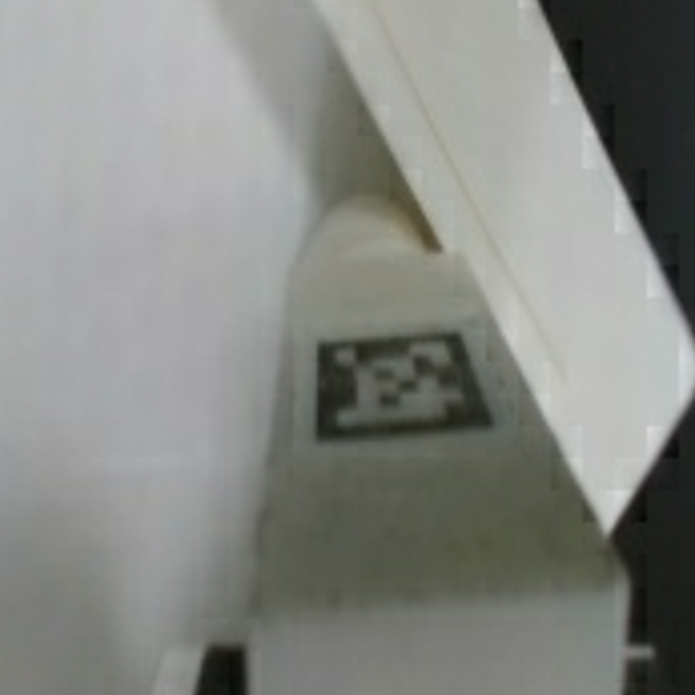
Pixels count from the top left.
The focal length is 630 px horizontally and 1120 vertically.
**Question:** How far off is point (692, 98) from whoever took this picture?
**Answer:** 140 mm.

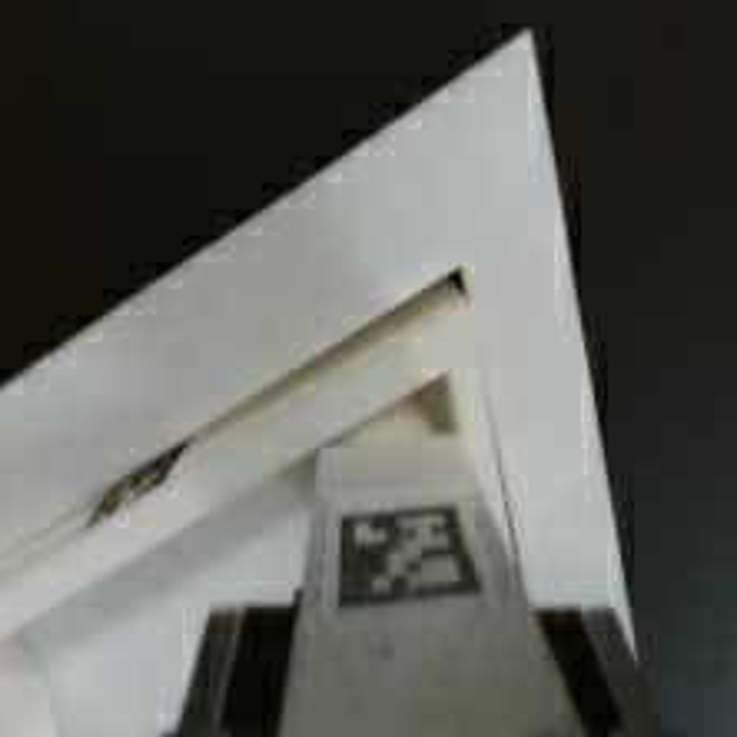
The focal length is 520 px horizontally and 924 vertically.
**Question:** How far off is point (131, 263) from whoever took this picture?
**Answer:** 140 mm.

